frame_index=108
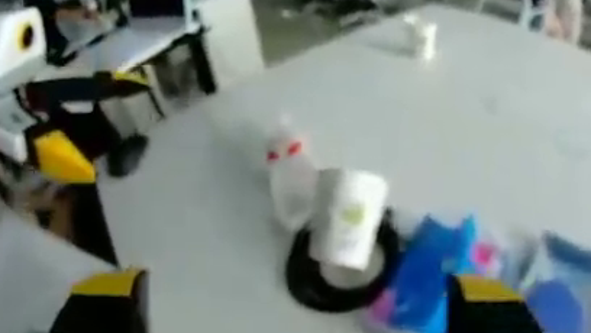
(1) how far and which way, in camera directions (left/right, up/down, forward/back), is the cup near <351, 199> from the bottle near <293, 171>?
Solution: 1.9 inches right; 0.6 inches down; 3.2 inches back
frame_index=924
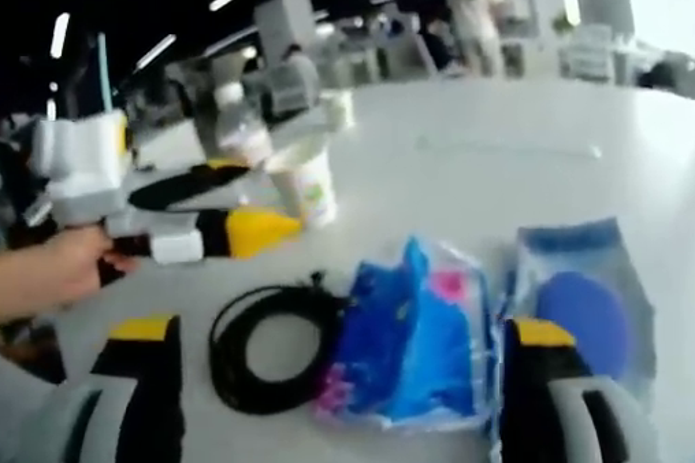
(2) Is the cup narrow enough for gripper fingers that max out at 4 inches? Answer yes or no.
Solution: yes
